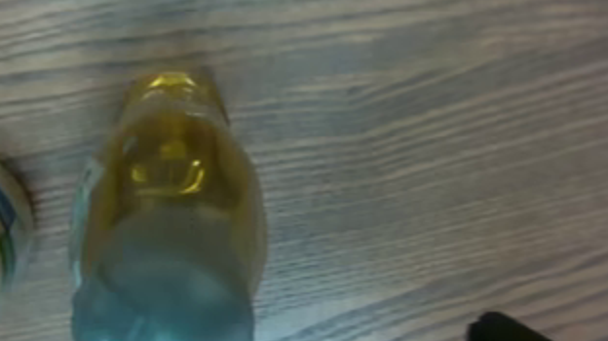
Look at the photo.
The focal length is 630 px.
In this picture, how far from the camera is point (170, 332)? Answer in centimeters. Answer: 10.2 centimeters from the camera.
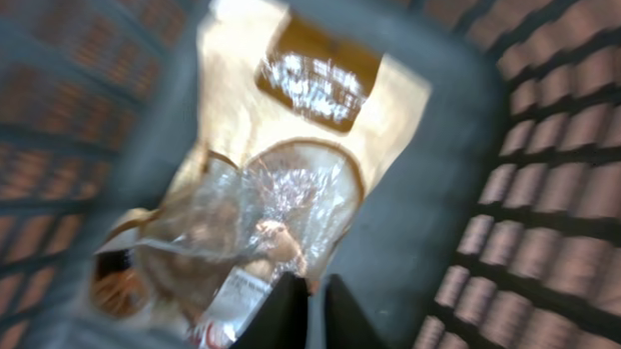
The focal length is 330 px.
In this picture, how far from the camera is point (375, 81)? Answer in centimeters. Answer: 21.7 centimeters from the camera.
